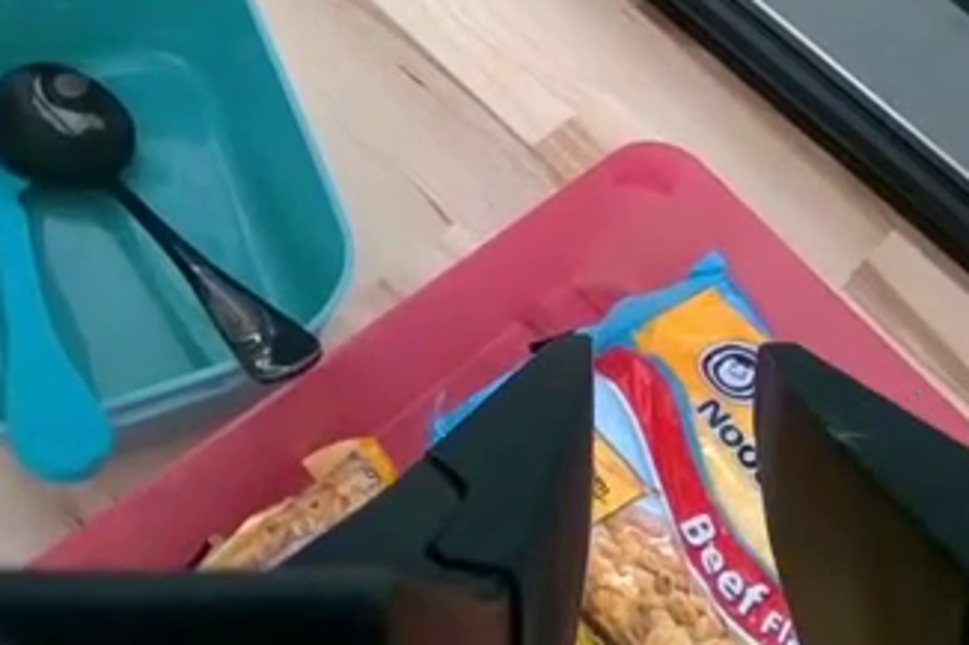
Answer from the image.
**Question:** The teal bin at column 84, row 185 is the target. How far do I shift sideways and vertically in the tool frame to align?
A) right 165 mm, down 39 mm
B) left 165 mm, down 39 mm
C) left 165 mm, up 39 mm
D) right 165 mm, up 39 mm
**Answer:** B

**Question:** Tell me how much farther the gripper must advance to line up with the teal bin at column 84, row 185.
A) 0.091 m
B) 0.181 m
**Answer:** B

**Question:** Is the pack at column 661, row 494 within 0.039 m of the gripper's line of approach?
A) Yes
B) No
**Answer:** B

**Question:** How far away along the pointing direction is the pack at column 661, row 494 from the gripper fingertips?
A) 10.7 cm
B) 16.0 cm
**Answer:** A

